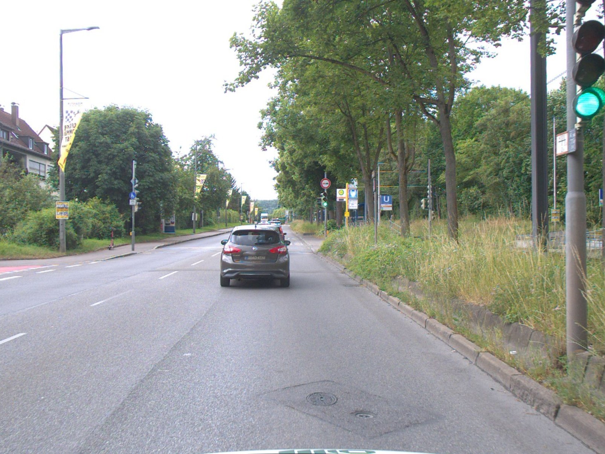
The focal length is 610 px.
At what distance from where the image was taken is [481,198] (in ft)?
199

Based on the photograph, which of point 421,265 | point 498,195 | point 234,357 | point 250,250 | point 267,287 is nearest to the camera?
point 234,357

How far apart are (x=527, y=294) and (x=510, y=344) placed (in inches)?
32.8

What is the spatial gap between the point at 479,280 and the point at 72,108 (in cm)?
2706

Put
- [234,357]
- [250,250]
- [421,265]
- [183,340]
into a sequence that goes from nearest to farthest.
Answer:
[234,357], [183,340], [421,265], [250,250]

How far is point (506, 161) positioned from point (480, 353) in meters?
44.9

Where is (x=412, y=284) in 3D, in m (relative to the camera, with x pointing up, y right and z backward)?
(-1.16, 2.32, -12.96)

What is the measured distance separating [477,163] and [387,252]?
54225mm

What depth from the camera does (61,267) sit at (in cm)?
2411

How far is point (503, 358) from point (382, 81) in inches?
444

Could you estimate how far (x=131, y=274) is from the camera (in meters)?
19.9

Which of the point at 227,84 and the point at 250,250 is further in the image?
the point at 227,84

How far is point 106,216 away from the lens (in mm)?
42609

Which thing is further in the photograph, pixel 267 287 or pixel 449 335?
pixel 267 287

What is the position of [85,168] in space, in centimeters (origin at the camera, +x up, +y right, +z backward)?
(420, -1626, -4546)

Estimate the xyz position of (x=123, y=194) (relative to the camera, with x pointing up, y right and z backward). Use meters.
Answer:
(2.41, -13.86, -47.03)

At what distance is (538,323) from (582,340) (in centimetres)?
115

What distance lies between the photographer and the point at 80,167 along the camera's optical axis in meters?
45.1

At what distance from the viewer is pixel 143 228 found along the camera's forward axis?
57.2m

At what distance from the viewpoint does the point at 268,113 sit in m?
32.5

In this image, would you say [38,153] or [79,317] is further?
[38,153]

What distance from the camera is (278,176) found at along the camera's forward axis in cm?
6902

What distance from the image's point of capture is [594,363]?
528 cm
